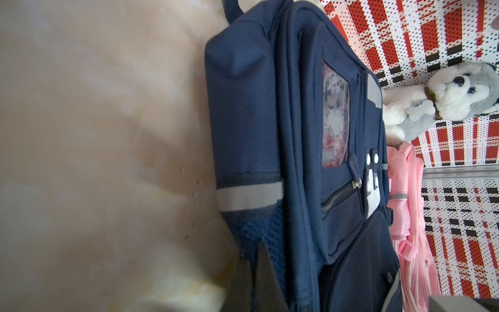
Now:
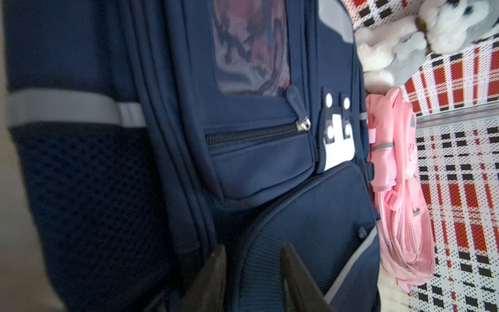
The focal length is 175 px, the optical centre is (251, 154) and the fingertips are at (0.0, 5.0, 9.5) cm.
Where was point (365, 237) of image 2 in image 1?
[392, 282]
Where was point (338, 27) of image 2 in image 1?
[374, 98]
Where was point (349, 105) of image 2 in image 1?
[378, 160]
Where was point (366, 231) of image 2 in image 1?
[391, 276]
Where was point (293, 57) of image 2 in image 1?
[351, 129]
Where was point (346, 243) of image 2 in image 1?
[379, 287]
